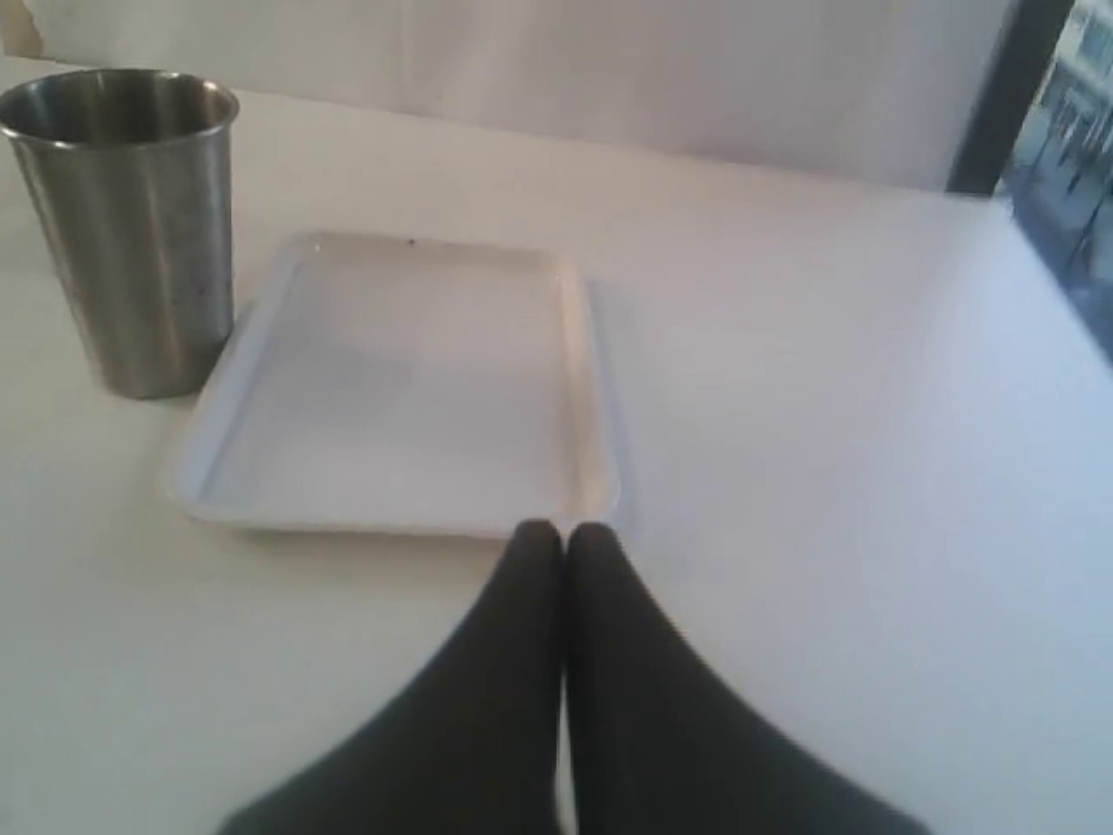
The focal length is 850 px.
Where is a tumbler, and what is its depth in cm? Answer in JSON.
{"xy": [131, 227], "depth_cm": 33.0}
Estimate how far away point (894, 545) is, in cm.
37.7
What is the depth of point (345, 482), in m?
0.364
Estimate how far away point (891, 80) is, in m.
0.680
